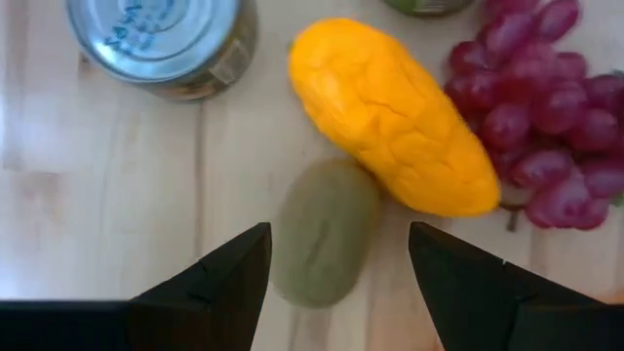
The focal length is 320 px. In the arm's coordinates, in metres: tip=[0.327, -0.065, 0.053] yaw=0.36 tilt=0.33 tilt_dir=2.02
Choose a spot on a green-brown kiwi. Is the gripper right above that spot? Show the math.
Green-brown kiwi: pixel (327, 242)
Where the gripper would land: (339, 218)
Error right in the image ≈ -0.005 m
Error up in the image ≈ -0.011 m
Image right, in the arm's axes = (cos(yaw), sin(yaw)) = (cos(0.36), sin(0.36)) = (0.936, 0.352)
Image up, in the arm's axes = (-sin(yaw), cos(yaw)) = (-0.352, 0.936)
Move = error right * image right + error up * image up = -0.005 * (0.936, 0.352) + (-0.011) * (-0.352, 0.936) = (-0.001, -0.012) m
Goal = tip + move = (0.327, -0.065) + (-0.001, -0.012) = (0.326, -0.077) m
Length of the move = sqrt((-0.001)^2 + (-0.012)^2) = 0.012 m
Lined up (within 0.02 m)? 0.012 < 0.02, so yes
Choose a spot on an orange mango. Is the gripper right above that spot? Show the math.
Orange mango: pixel (391, 117)
Where the gripper would land: (339, 218)
Error right in the image ≈ 0.020 m
Error up in the image ≈ 0.042 m
Image right, in the arm's axes = (cos(yaw), sin(yaw)) = (cos(0.36), sin(0.36)) = (0.936, 0.352)
Image up, in the arm's axes = (-sin(yaw), cos(yaw)) = (-0.352, 0.936)
Move = error right * image right + error up * image up = 0.020 * (0.936, 0.352) + 0.042 * (-0.352, 0.936) = (0.004, 0.046) m
Goal = tip + move = (0.327, -0.065) + (0.004, 0.046) = (0.331, -0.019) m
Length of the move = sqrt(0.004^2 + 0.046^2) = 0.046 m
Lined up (within 0.02 m)? 0.046 >= 0.02, so no
